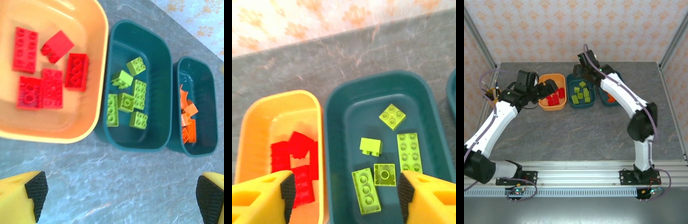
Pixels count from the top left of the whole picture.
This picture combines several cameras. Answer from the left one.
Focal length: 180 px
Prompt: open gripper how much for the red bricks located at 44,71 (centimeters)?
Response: Around 3.3 cm

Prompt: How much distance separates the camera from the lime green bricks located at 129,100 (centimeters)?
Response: Around 37.8 cm

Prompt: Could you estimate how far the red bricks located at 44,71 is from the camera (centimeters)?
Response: Around 28.8 cm

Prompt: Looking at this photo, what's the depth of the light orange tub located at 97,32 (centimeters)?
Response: Around 32.8 cm

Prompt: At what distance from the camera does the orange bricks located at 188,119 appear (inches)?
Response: Around 18.9 in

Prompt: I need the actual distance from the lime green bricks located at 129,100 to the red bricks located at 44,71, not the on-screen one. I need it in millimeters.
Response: Around 169 mm

